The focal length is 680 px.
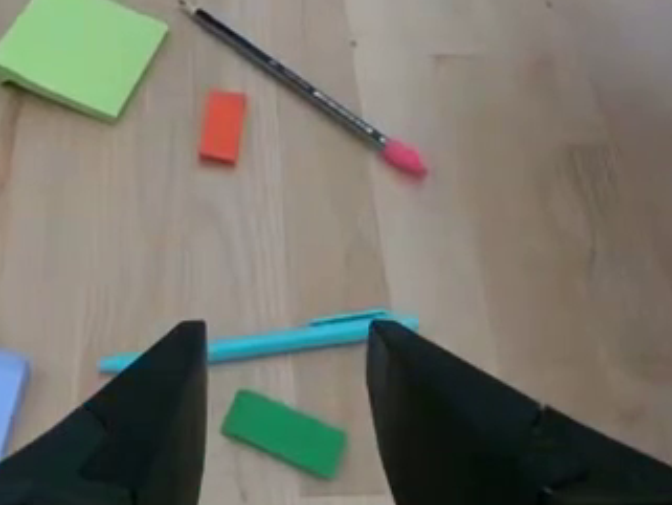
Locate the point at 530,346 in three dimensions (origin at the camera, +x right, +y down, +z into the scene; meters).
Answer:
(0.087, 0.043, 0.331)

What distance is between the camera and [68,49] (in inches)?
13.72

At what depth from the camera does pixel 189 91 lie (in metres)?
0.367

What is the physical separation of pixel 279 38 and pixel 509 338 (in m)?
0.211

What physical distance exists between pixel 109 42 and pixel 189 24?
5.3cm

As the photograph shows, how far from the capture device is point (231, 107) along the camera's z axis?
0.360m

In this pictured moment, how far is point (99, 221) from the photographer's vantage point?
0.318 meters

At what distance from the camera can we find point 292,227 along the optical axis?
1.106 ft

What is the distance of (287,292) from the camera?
0.320 meters

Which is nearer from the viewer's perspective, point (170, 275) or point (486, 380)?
point (486, 380)

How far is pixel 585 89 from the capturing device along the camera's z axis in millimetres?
422

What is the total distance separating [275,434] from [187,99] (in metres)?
0.188

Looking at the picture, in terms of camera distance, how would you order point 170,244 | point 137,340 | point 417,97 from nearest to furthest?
point 137,340, point 170,244, point 417,97

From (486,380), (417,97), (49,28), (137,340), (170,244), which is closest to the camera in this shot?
(486,380)

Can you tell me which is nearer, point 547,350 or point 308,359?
point 308,359

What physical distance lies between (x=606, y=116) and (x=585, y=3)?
0.316ft

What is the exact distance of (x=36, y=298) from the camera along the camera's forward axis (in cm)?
29.3

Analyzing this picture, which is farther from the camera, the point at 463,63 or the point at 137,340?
the point at 463,63

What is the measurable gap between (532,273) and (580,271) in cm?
2.5

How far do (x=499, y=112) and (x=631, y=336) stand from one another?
13.8 centimetres

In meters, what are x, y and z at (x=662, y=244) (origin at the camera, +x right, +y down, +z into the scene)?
(0.163, -0.005, 0.375)

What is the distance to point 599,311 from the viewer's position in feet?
1.142

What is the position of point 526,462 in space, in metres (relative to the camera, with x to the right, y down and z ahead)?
(0.017, 0.019, 0.066)
